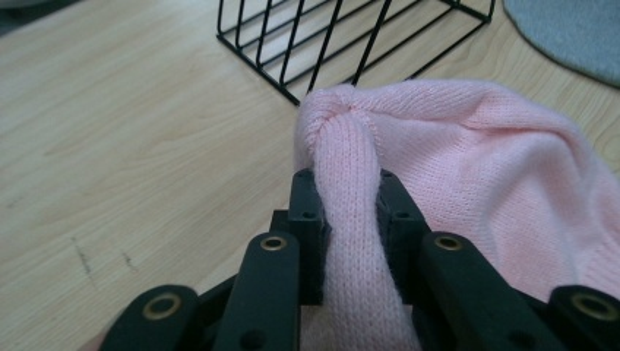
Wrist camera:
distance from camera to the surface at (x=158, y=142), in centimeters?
23.3 cm.
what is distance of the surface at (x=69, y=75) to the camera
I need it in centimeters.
27.8 cm.
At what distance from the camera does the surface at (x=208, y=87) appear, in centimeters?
26.1 cm.
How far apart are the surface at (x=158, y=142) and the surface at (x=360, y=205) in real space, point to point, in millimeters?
195 mm.
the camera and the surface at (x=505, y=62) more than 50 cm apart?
Nope.
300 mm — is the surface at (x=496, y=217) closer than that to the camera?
Yep.
